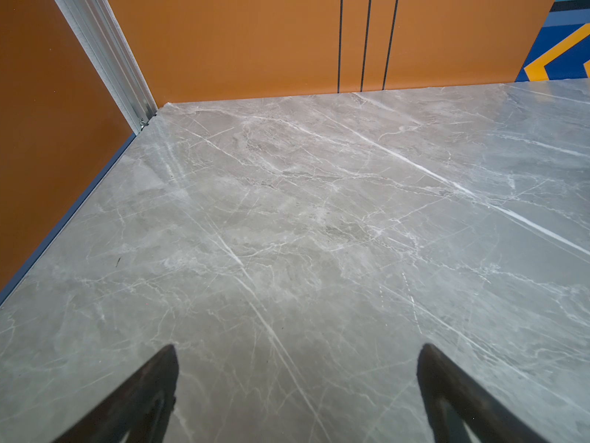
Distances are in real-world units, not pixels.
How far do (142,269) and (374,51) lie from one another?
41.5 centimetres

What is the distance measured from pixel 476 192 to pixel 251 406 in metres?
0.251

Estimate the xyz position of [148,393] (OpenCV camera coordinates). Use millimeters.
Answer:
(-43, 48, 75)

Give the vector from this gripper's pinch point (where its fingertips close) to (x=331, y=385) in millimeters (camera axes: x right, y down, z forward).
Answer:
(20, 40, 52)

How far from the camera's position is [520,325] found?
0.157m

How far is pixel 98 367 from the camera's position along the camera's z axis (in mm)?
167

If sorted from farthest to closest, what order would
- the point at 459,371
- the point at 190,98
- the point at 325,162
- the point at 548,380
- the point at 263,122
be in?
the point at 190,98 > the point at 263,122 > the point at 325,162 > the point at 548,380 > the point at 459,371

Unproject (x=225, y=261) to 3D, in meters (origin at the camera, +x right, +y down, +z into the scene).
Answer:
(-0.058, 0.031, 0.209)

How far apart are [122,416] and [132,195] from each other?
260 mm

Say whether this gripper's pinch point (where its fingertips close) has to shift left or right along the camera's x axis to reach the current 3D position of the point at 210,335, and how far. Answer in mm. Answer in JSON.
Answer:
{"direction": "left", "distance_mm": 60}

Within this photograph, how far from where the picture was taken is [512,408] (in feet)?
0.432

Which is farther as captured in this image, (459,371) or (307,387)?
(307,387)

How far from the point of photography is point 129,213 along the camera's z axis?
0.849ft

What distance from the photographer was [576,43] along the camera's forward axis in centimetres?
34.6

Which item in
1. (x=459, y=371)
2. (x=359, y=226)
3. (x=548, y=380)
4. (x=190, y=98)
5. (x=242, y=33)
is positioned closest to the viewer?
(x=459, y=371)

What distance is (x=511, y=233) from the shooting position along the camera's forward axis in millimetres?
200

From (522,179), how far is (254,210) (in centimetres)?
26.6

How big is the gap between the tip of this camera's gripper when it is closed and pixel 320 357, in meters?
0.070

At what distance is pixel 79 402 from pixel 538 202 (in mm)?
376

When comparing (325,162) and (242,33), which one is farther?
(242,33)

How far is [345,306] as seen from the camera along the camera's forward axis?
175mm

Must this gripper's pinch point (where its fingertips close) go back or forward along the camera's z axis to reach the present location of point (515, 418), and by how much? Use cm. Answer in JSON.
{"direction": "back", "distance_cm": 3.3}

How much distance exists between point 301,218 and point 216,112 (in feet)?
0.832

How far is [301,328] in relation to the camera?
0.553 ft

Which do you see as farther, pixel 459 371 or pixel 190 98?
pixel 190 98

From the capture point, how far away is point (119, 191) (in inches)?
11.16

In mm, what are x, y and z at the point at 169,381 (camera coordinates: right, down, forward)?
(-44, 52, 88)
